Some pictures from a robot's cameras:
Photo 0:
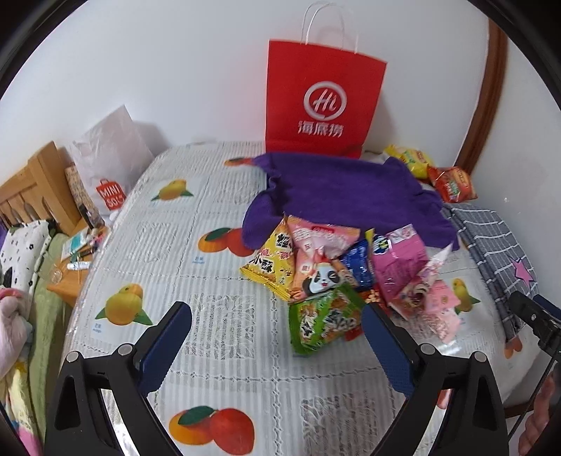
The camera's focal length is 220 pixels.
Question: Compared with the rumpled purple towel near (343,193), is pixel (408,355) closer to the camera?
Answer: Yes

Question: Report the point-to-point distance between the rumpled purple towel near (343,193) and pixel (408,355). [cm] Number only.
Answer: 36.0

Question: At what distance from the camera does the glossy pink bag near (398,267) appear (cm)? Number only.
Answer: 24.4

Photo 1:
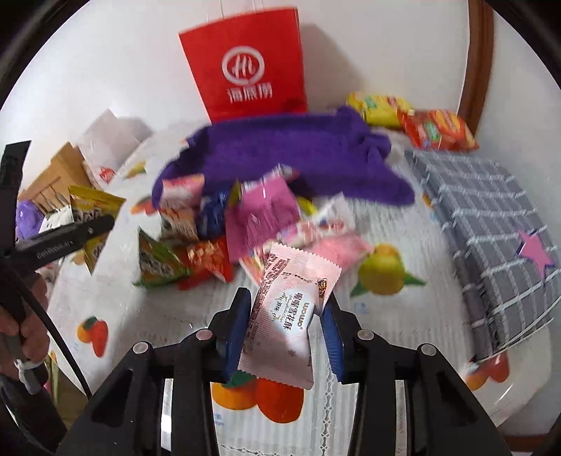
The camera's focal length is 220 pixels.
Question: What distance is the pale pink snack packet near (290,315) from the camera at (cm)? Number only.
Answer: 10.1

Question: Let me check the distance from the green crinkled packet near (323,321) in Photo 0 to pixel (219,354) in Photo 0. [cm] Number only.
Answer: 11.0

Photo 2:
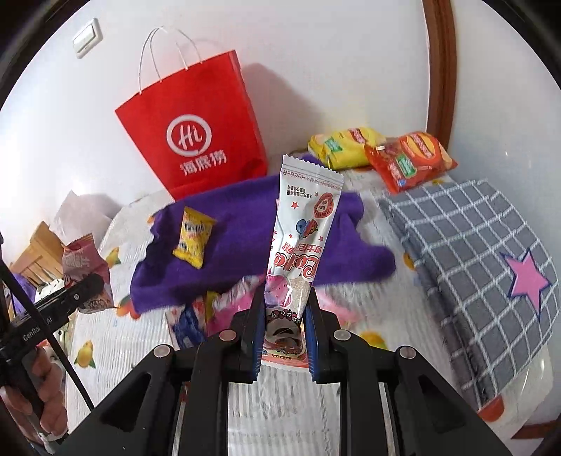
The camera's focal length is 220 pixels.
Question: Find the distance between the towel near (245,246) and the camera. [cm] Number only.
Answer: 33.1

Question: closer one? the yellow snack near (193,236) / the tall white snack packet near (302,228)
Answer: tall white snack packet

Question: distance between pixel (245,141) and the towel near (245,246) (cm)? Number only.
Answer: 19.0

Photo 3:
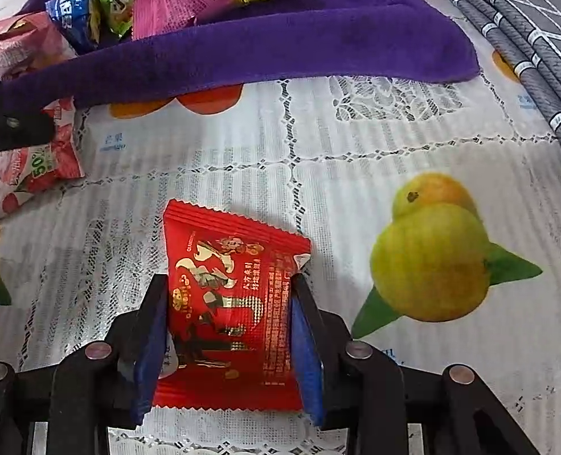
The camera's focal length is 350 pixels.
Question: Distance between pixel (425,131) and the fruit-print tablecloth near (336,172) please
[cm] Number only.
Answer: 5.3

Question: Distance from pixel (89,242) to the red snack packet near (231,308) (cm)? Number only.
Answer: 8.8

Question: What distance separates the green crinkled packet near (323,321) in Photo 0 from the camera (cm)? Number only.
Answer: 18.3

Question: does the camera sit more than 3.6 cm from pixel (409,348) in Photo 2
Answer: Yes

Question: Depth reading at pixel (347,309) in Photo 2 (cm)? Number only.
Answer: 23.9

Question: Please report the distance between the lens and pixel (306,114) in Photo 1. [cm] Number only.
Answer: 38.0

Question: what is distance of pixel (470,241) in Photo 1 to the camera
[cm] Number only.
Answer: 17.8

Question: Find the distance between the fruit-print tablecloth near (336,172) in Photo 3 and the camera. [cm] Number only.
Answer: 15.3

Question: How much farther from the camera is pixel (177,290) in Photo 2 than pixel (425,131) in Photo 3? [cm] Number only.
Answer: 10.8

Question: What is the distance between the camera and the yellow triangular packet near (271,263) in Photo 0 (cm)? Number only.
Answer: 23.8

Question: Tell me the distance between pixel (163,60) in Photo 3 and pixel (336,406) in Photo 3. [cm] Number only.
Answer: 17.8

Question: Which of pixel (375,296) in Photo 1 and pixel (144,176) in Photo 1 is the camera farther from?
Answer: pixel (144,176) in Photo 1

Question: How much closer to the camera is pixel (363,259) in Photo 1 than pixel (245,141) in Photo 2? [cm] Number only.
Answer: 13.8

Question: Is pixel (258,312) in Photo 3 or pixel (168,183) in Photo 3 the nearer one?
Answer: pixel (258,312) in Photo 3

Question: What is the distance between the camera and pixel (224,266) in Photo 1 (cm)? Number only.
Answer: 22.4

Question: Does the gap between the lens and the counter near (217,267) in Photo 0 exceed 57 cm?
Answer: No

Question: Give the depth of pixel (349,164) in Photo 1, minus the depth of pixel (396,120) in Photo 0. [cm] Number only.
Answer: -16.3

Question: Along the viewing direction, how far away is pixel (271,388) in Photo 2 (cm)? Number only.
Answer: 19.4

